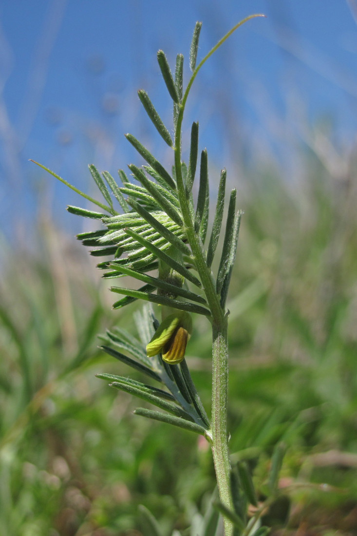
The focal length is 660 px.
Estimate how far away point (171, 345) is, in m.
0.089
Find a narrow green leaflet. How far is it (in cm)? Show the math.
Location: (227, 242)
Edges: (218, 293), (234, 188)
Span in pixels = √((234 - 218)² + (293 - 188)²) = 106 px
Real span ≈ 1.5 cm
Distance = focal length · real span / span in pixels = 660 · 1.5 / 106 = 9.3 cm
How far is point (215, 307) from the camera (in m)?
0.089
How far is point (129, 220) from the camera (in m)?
0.091
